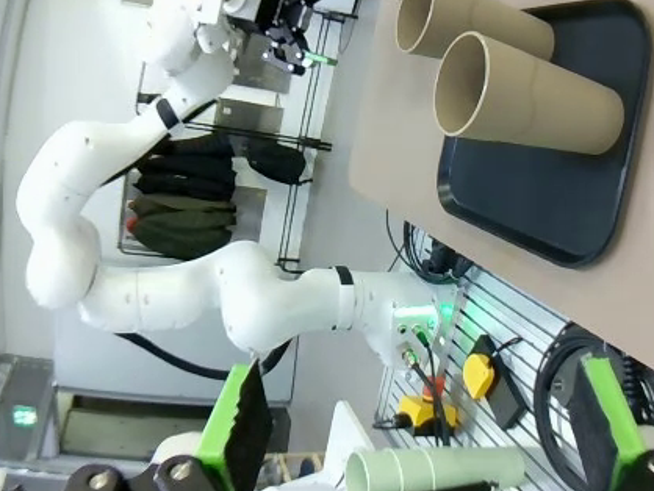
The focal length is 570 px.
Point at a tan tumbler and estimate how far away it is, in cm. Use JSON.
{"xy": [498, 93], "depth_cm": 41.4}
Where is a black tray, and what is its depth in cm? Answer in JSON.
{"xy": [549, 202], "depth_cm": 57.3}
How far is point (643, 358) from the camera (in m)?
0.436
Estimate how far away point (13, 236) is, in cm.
371.7
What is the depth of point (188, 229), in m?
3.821
